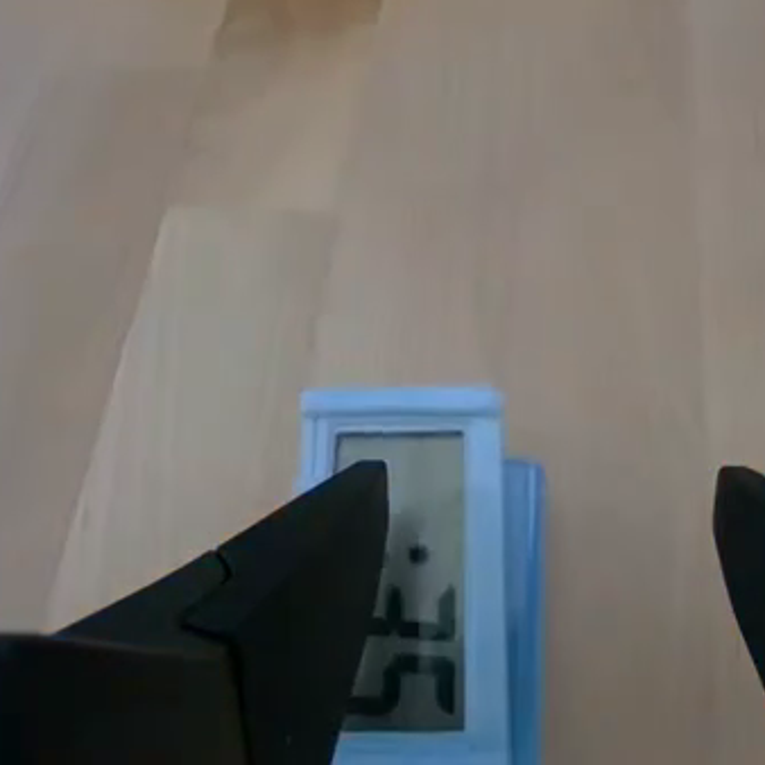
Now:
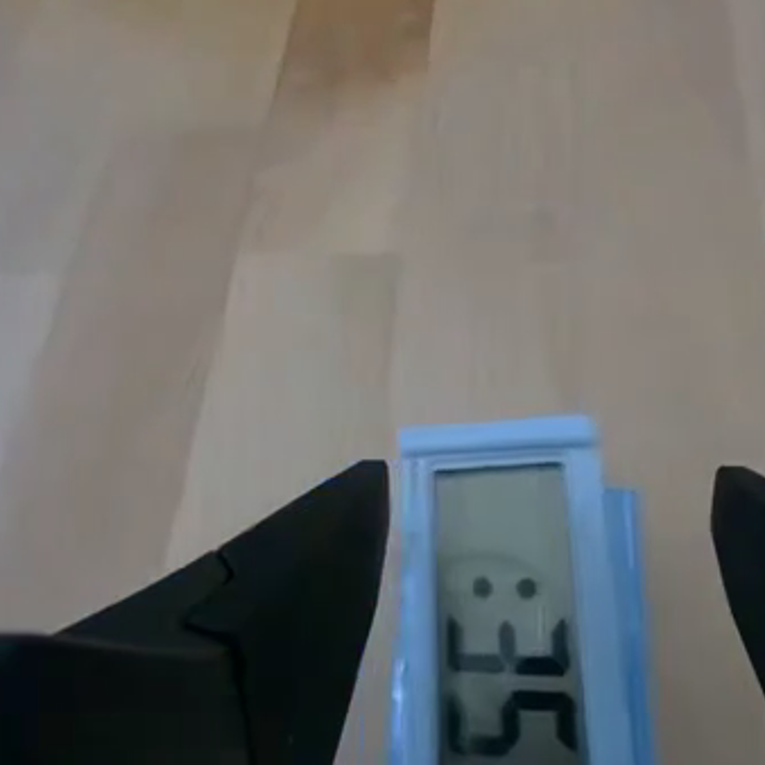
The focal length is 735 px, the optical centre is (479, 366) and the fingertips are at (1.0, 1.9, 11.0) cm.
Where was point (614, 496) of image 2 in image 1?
[516, 468]
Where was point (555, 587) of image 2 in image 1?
[446, 554]
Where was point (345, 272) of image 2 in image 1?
[276, 229]
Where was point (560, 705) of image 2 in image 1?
[441, 669]
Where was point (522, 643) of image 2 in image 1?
[409, 608]
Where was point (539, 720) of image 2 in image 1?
[420, 684]
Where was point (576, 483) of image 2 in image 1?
[475, 452]
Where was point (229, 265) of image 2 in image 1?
[159, 216]
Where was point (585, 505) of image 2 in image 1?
[482, 475]
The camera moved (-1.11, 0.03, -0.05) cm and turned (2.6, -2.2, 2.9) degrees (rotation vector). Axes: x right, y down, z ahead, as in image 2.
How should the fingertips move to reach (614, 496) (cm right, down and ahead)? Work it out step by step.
Match in image 1: (516, 468)
Lens distortion: small
With the camera's turn undone = (516, 468) rotated by (-2.6, 2.2, -2.9) degrees = (551, 500)
Parallax in x = 551 − 614 = -63 px
Pixels from centre = 551 − 479 = 72 px
Depth = (focal length × move right − pixels from centre × move ahead) / parallax = (735 × (-1.11) − 72 × (-0.05)) / (-63) = (-815.85 − (-3.6)) / (-63) = -812.25 / (-63) = 12.9 cm
Right of the camera = (x − centre x) × depth / focal length = (614 − 479) × 12.9 / 735 = 2.4 cm
Down from the camera = (y − centre y) × depth / focal length = (496 − 366) × 12.9 / 735 = 2.3 cm
From the fingertips = (right, down, depth) − fingertips = (2.4, 2.3, 12.9) − (1.0, 1.9, 11.0) = (1.4, 0.4, 1.9) cm
Between the fingers? no
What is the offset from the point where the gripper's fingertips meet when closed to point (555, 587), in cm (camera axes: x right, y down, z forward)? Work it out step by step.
Match in image 1: (446, 554)
Lens distortion: small
With the camera's turn undone = (446, 554) rotated by (-2.6, 2.2, -2.9) degrees = (485, 591)
Parallax in x = 485 − 555 = -70 px
Pixels from centre = 485 − 479 = 6 px
Depth = (focal length × move right − pixels from centre × move ahead) / parallax = (735 × (-1.11) − 6 × (-0.05)) / (-70) = (-815.85 − (-0.3)) / (-70) = -815.55 / (-70) = 11.7 cm
Right of the camera = (x − centre x) × depth / focal length = (555 − 479) × 11.7 / 735 = 1.2 cm
Down from the camera = (y − centre y) × depth / focal length = (587 − 366) × 11.7 / 735 = 3.5 cm
From the fingertips = (right, down, depth) − fingertips = (1.2, 3.5, 11.7) − (1.0, 1.9, 11.0) = (0.2, 1.6, 0.7) cm
Between the fingers? maybe
